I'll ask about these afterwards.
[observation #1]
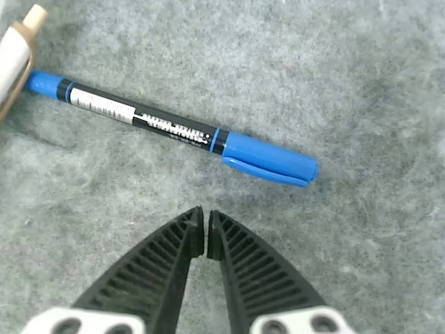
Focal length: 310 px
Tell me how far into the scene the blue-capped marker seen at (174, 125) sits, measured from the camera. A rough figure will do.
127 millimetres
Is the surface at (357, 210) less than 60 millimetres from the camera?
no
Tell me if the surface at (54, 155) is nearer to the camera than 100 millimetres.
no
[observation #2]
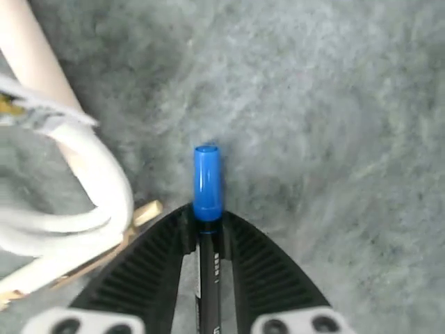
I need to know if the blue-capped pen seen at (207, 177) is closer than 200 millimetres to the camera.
yes
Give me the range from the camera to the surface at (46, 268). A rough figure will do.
124 millimetres
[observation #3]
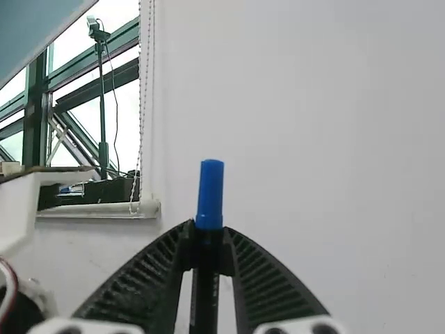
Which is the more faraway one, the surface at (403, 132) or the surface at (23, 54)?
the surface at (23, 54)
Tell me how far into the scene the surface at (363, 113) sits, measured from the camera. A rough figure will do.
383 millimetres
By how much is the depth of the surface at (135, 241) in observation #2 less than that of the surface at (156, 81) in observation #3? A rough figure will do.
528 millimetres
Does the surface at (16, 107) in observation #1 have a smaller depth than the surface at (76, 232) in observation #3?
yes
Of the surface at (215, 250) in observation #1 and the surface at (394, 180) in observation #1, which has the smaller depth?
the surface at (215, 250) in observation #1
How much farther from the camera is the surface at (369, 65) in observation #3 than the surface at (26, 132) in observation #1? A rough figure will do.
248 millimetres
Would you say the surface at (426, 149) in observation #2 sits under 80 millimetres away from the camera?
no
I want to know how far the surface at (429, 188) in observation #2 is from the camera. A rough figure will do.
119 millimetres
